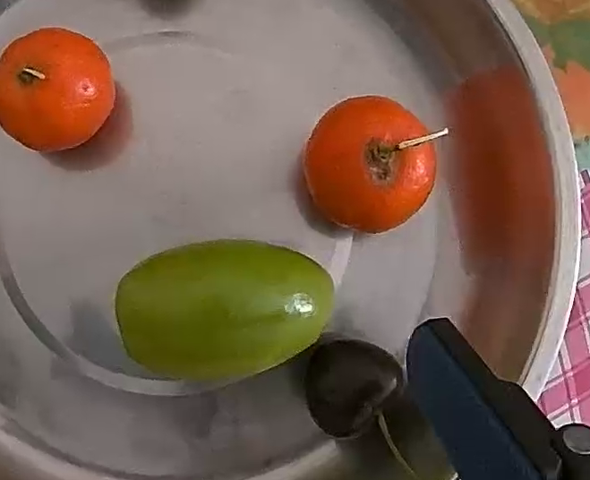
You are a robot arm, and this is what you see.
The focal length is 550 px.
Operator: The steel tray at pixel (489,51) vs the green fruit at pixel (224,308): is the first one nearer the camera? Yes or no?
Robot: no
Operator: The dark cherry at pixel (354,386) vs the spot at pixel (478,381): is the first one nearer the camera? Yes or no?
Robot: no
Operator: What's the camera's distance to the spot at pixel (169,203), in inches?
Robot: About 6.5 inches from the camera.
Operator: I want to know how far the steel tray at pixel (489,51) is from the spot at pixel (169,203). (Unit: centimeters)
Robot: Somewhere around 10.8 centimeters.
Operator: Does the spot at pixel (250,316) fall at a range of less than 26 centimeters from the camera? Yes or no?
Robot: yes
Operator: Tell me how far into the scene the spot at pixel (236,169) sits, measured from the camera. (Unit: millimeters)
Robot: The depth is 167 millimeters.
